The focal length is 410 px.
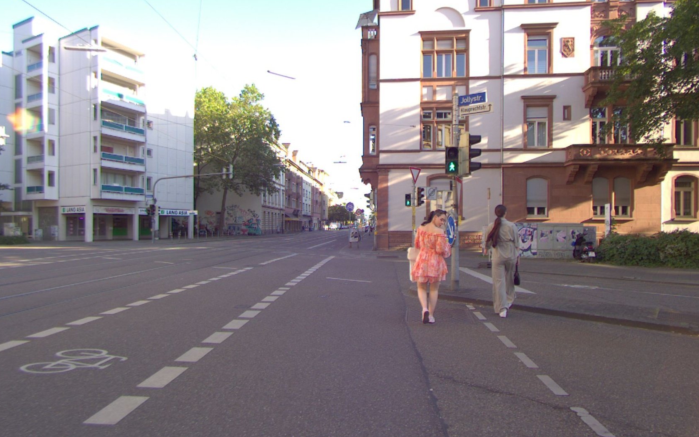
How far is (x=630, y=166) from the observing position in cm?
2336

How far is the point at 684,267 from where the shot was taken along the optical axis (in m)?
14.6

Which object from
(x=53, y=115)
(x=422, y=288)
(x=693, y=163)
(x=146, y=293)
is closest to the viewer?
(x=422, y=288)

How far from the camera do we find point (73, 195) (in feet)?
121

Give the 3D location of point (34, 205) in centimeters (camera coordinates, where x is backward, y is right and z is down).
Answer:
(-3985, -3101, -122)

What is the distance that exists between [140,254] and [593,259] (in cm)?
1923

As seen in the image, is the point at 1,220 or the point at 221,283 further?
the point at 1,220

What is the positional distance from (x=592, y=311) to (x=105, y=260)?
15727 mm

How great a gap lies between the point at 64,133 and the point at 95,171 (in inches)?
224

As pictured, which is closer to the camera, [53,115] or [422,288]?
[422,288]

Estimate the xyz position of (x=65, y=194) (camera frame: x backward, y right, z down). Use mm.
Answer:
(-37413, -26185, -2157)

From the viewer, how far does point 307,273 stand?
1160cm

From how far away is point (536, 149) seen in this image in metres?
23.7

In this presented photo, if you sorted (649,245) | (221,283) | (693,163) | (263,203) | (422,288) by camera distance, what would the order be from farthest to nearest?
(263,203), (693,163), (649,245), (221,283), (422,288)

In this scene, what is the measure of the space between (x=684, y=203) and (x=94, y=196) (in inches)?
1737

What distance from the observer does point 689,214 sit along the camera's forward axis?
76.0 ft

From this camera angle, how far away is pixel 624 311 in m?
6.41

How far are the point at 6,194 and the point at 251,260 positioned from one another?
41148 millimetres

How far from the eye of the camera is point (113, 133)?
3739cm

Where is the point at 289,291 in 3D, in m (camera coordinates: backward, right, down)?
(-8.43, -1.25, 1.44)

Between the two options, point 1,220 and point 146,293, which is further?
point 1,220

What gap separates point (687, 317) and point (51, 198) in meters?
46.5

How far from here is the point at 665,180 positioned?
23.4 meters
